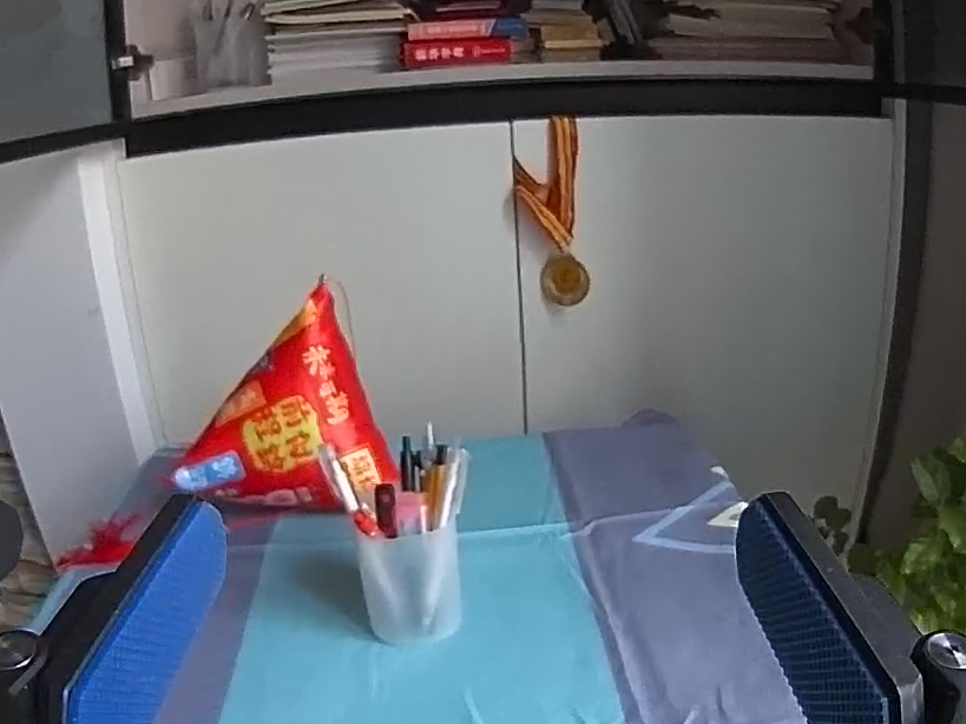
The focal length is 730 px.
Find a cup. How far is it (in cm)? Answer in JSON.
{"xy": [414, 593], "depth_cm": 44.5}
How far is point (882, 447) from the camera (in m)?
1.003
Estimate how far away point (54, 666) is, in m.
0.071
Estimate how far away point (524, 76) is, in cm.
85.5
